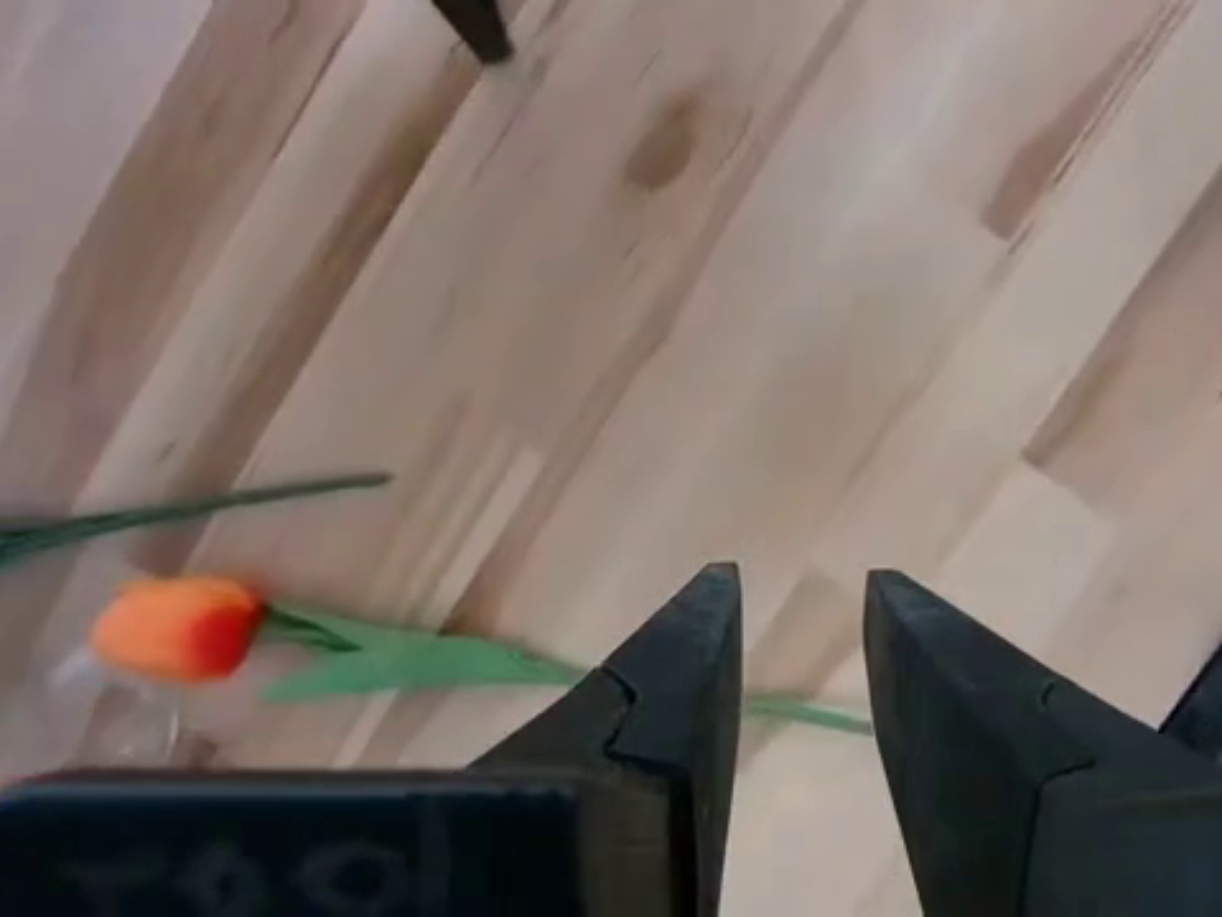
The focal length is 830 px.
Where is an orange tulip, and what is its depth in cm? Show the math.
Pixel: (176, 622)
Opposite edges: (178, 576), (178, 681)
Apparent size = 681 − 576 = 105 px
Physical size ≈ 3.4 cm
Depth = focal length × physical size / apparent size = 830 × 3.4 / 105 = 26.9 cm
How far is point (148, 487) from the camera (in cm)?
28.6
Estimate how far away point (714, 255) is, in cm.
27.5
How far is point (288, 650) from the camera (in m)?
0.287
